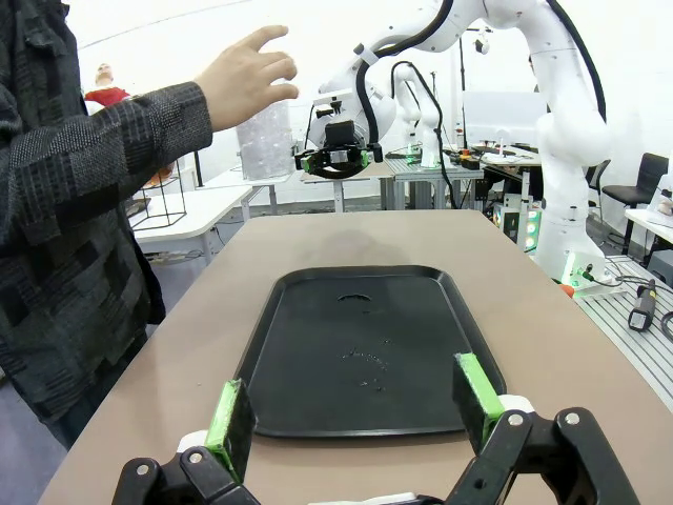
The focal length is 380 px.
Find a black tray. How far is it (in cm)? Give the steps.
Location: (353, 346)
Endpoints: (244, 355), (487, 347)
Apparent size = sqrt((487 - 244)^2 + (355 - 347)^2) = 243 px
Physical size: about 26.7 cm
Distance = focal length * physical size / apparent size = 380 * 26.7 / 243 = 41.8 cm
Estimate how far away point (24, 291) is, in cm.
32.7
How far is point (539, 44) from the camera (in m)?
0.595
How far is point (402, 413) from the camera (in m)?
0.328
